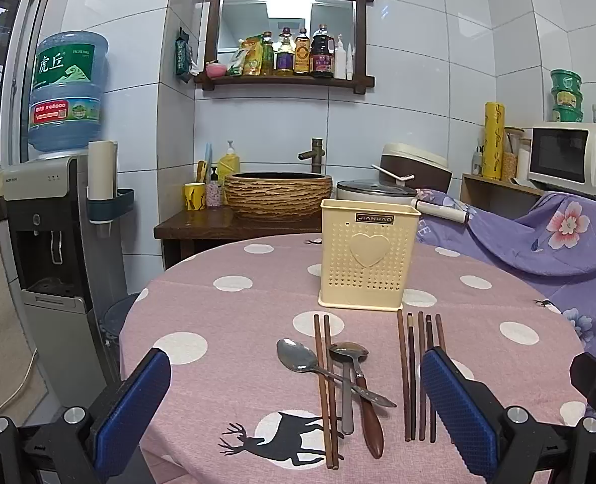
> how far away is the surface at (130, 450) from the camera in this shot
6.5cm
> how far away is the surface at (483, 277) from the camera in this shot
59.4cm
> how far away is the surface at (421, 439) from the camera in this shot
21.8cm
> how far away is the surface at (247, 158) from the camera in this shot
132.9cm
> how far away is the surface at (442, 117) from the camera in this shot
129.7cm
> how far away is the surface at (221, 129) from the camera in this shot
128.8cm
